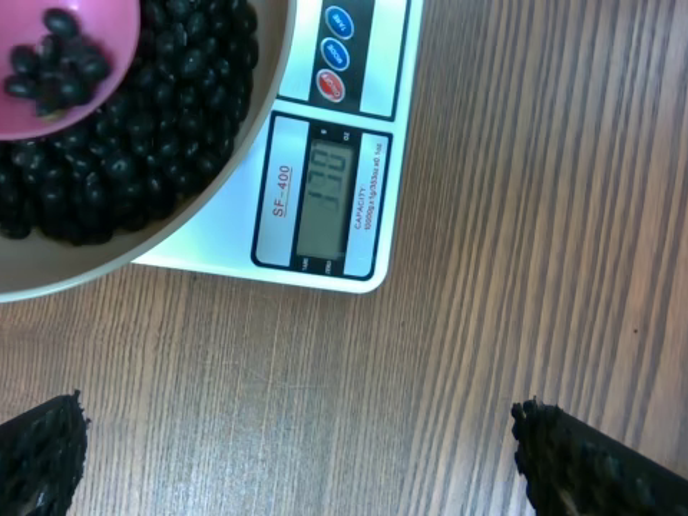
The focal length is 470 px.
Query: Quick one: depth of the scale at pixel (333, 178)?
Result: 8 inches
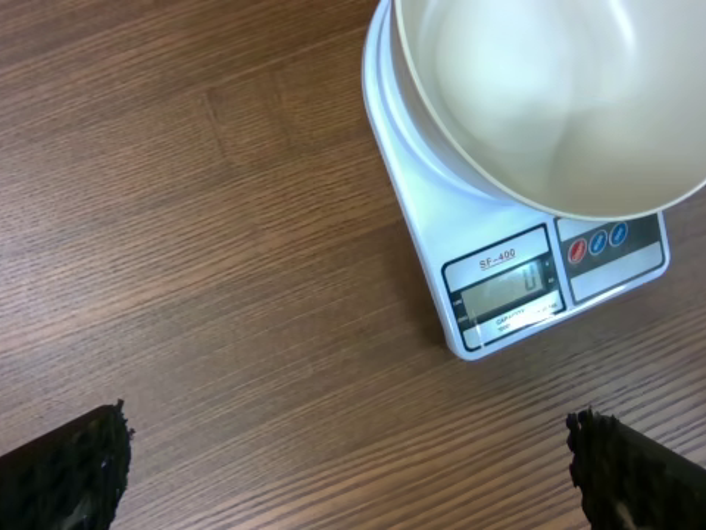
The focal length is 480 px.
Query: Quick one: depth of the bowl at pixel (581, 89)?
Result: 10 inches
